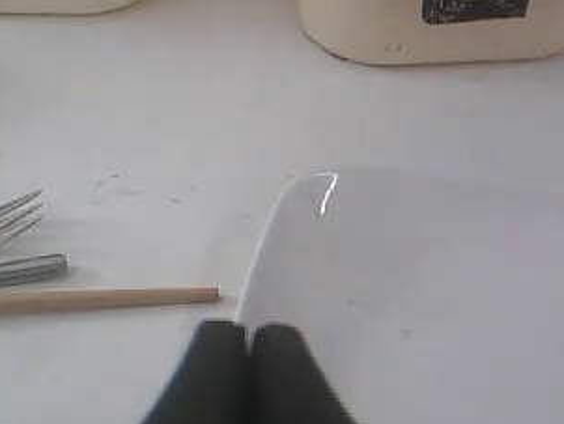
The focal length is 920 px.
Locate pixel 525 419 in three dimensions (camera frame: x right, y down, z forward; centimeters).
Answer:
(8.1, 6.9, 32.0)

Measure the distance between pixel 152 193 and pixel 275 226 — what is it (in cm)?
6.1

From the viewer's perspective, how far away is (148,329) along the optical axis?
35.3cm

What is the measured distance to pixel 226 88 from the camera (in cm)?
48.1

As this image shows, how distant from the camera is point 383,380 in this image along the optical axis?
333mm

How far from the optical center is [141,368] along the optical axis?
0.338 m

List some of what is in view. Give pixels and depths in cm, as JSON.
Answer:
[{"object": "table", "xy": [122, 103], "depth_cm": 47.3}, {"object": "large white plate", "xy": [549, 348], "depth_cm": 34.3}]

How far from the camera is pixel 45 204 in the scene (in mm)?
411

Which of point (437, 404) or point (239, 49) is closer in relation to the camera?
point (437, 404)

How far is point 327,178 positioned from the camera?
1.371 feet

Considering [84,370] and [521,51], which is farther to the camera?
[521,51]

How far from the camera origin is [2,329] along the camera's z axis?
355 millimetres

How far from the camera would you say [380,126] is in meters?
0.450

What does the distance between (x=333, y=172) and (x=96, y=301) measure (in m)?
0.124

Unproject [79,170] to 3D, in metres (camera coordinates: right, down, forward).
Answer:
(-0.095, -0.019, 0.430)
